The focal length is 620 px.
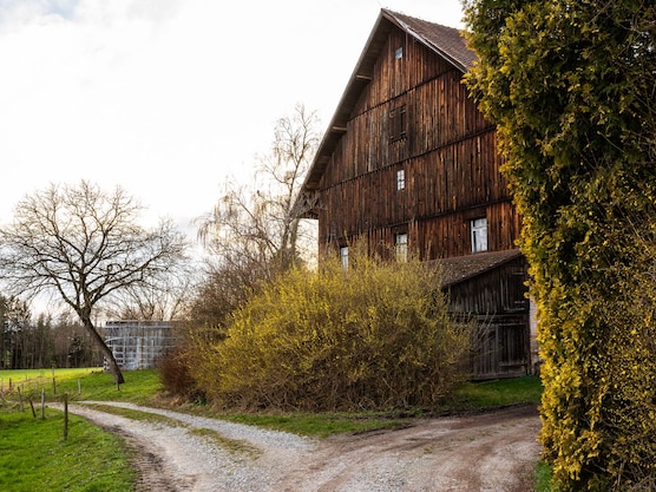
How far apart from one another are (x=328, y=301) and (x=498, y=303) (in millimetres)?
9083

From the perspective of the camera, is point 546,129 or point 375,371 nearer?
point 546,129

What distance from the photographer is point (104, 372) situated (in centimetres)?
4043

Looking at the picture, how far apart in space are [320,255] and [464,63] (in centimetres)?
1047

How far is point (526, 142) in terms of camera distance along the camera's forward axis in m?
7.95

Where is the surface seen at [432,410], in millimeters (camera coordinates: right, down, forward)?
(2681, 4211, 15995)

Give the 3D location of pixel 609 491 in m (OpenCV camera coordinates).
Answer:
(3.16, 2.76, 7.00)

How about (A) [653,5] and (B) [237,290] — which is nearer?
(A) [653,5]

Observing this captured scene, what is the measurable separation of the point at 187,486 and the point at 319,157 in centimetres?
2459

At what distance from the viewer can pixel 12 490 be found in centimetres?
1189

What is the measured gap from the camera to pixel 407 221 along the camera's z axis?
27.8 meters

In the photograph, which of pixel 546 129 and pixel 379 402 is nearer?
pixel 546 129

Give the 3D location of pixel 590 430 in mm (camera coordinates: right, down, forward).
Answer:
(3025, 2121, 7174)

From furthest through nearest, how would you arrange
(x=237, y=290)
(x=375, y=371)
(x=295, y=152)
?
(x=295, y=152) → (x=237, y=290) → (x=375, y=371)

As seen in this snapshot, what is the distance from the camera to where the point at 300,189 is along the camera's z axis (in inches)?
1379

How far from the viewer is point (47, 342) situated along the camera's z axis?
76.1 meters

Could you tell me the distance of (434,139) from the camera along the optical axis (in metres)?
26.6

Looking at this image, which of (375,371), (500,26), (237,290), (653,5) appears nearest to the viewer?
(653,5)

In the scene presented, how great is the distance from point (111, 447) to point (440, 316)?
8.52 metres

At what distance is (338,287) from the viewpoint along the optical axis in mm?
16531

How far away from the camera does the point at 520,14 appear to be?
7.74 m

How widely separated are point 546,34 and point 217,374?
47.5 ft

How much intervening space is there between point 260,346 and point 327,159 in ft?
58.7
